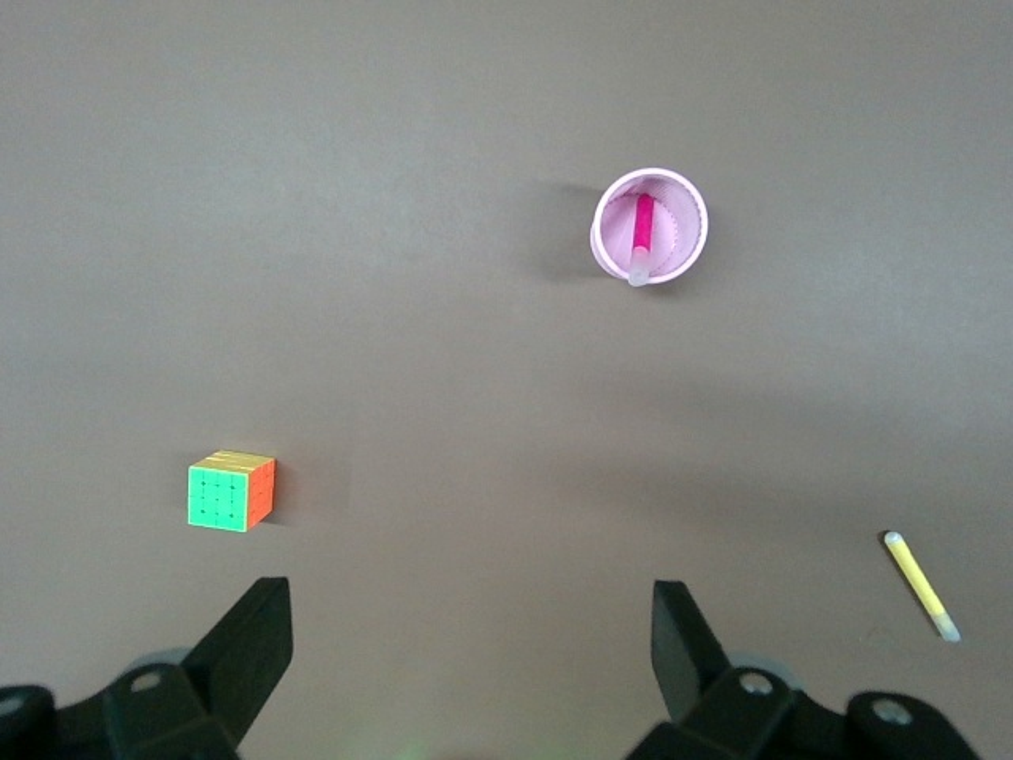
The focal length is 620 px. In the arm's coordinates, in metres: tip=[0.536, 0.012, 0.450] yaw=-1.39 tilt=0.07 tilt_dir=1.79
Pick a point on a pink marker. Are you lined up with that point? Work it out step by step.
Pink marker: at (638, 277)
Spot straight below the gripper: (534, 407)
Error right in the picture ≈ 0.088 m
Error up in the picture ≈ 0.116 m
Picture right, in the arm's axes = (cos(yaw), sin(yaw)) = (cos(-1.39), sin(-1.39)) = (0.180, -0.984)
Picture up, in the arm's axes = (-sin(yaw), cos(yaw)) = (0.984, 0.180)
Move = error right × picture right + error up × picture up = 0.088 × (0.180, -0.984) + 0.116 × (0.984, 0.180) = (0.130, -0.066) m
Target = tip + move = (0.536, 0.012) + (0.130, -0.066) = (0.666, -0.054) m
Distance to move = √(0.130² + (-0.066)²) = 0.146 m
Lined up (within 0.02 m)? 0.146 ≥ 0.02, so no
